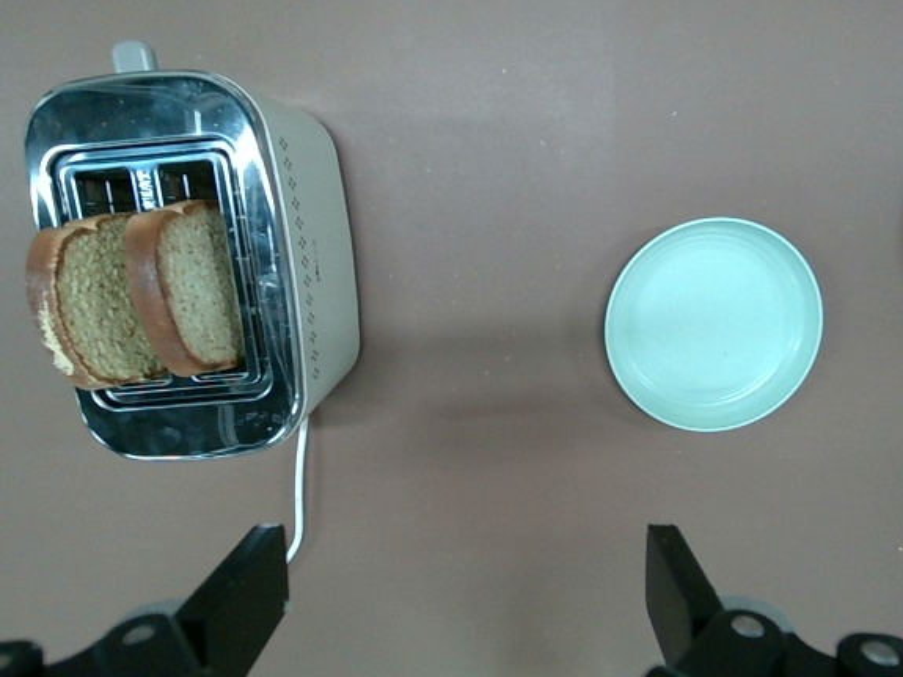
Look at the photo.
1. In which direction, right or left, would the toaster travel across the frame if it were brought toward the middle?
right
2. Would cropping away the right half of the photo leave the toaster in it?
yes
